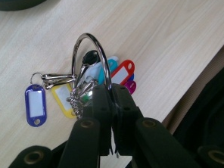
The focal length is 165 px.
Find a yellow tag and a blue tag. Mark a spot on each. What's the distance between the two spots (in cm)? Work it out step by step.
Yellow tag: pixel (62, 98), depth ≈ 19.2 cm
Blue tag: pixel (35, 105), depth ≈ 18.6 cm
Offset in the image plane ≈ 3.1 cm
Depth offset = 19.2 − 18.6 = 0.6 cm
Total distance = √(offset in the image plane² + depth offset²) = √(3.1² + 0.6²) = 3.2 cm
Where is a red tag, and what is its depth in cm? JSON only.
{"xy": [123, 72], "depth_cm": 18.8}
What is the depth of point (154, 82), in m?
0.21
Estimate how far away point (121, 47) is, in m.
0.20
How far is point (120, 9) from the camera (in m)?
0.19
